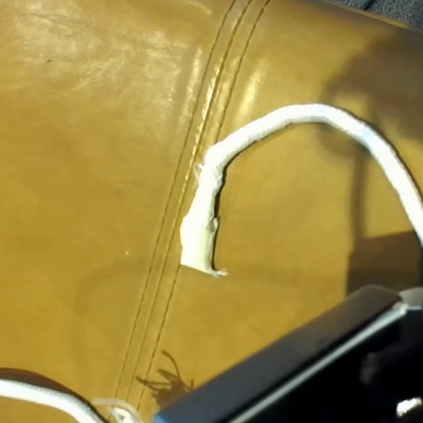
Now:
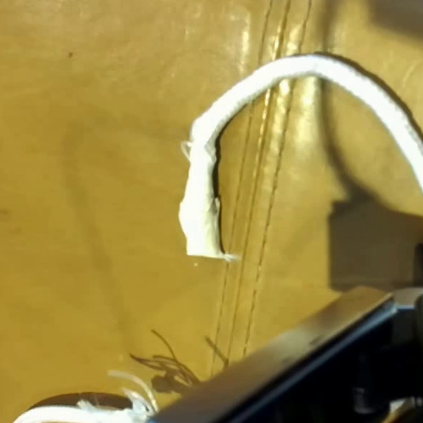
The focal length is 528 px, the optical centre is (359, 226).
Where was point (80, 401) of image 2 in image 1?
[2, 373]
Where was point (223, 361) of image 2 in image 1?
[139, 344]
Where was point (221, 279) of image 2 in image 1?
[148, 266]
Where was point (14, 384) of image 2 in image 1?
out of view
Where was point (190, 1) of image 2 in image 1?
[155, 30]
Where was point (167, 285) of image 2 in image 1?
[100, 268]
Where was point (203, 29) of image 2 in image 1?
[162, 53]
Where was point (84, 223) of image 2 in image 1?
[36, 205]
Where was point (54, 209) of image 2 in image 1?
[11, 190]
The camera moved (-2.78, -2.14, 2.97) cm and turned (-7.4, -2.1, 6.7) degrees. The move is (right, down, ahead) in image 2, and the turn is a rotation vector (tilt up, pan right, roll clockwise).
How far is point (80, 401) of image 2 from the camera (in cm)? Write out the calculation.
Match in image 1: (2, 373)
Lens distortion: small
Without the rotation = (2, 373) rotated by (7.4, 2.1, -6.7) degrees = (54, 336)
Parallax in y = 336 - 401 = -65 px
Pixels from centre = 336 - 226 = 110 px
Depth = (focal length × move down - pixels from centre × move ahead) / parallax = (528 × (-2.14) - 110 × 2.97) / (-65) = (-1129.92 - 326.7) / (-65) = -1456.62 / (-65) = 22.4 cm
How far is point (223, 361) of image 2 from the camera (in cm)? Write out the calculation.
Match in image 1: (139, 344)
Lens distortion: small
Without the rotation = (139, 344) rotated by (7.4, 2.1, -6.7) degrees = (177, 296)
Parallax in y = 296 - 361 = -65 px
Pixels from centre = 296 - 226 = 70 px
Depth = (focal length × move down - pixels from centre × move ahead) / parallax = (528 × (-2.14) - 70 × 2.97) / (-65) = (-1129.92 - 207.9) / (-65) = -1337.82 / (-65) = 20.6 cm
